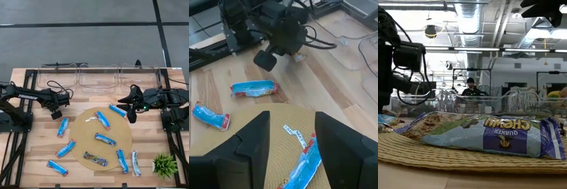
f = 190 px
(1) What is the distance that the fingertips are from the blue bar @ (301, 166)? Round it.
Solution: 0.26 meters
